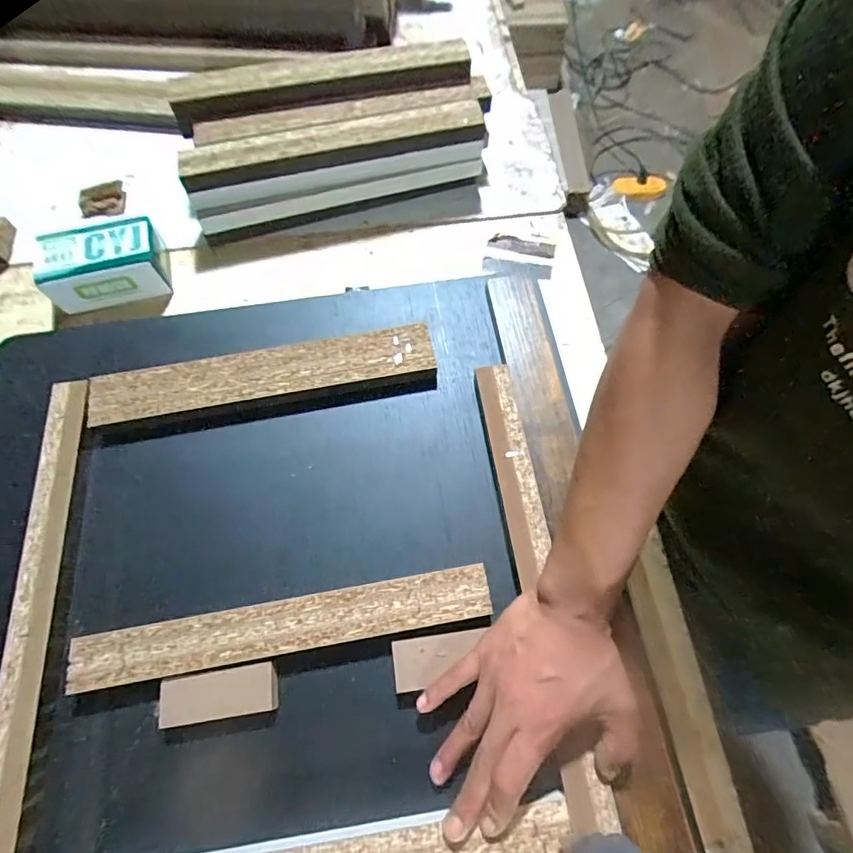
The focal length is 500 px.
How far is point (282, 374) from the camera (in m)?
0.445
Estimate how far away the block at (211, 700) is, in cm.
35.7
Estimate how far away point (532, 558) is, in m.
0.385
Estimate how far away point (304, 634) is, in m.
0.366
